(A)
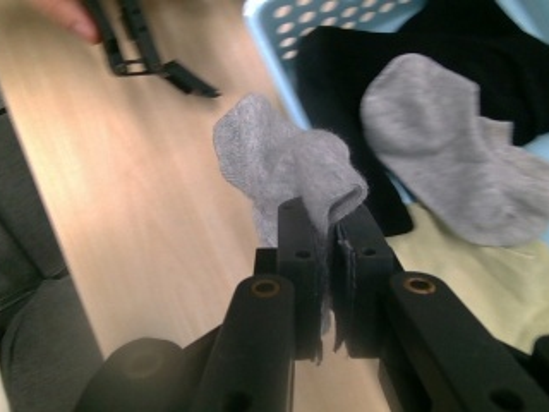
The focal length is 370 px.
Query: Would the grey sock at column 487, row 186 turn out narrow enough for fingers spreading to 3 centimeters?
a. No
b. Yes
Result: a. No
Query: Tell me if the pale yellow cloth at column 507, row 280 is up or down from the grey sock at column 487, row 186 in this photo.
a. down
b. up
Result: a. down
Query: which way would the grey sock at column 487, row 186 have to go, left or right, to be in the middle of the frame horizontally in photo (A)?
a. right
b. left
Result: b. left
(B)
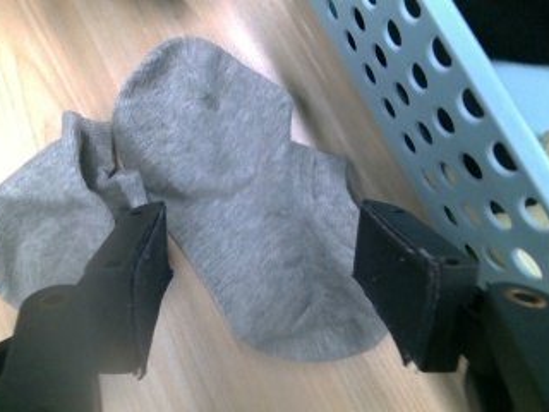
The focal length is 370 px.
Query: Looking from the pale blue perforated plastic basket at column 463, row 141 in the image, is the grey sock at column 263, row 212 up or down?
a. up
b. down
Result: b. down
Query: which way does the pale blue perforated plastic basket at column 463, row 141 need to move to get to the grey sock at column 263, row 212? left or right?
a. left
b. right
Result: a. left
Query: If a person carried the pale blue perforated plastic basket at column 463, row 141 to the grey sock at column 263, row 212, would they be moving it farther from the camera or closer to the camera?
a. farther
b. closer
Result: a. farther
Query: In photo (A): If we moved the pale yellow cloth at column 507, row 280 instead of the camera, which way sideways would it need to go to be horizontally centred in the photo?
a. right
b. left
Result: b. left
